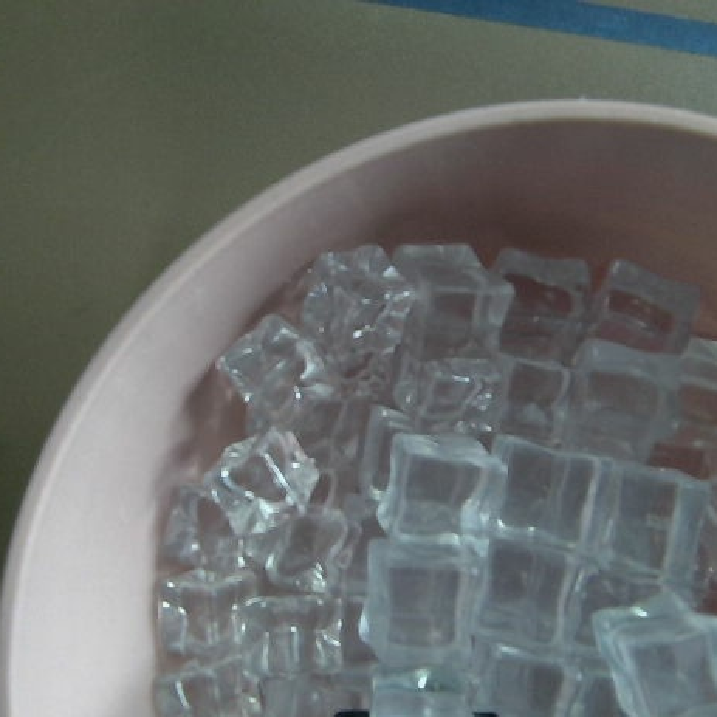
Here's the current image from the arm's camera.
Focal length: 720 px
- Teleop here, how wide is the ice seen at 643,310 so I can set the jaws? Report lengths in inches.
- 0.9 in
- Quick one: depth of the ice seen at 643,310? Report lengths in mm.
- 178 mm
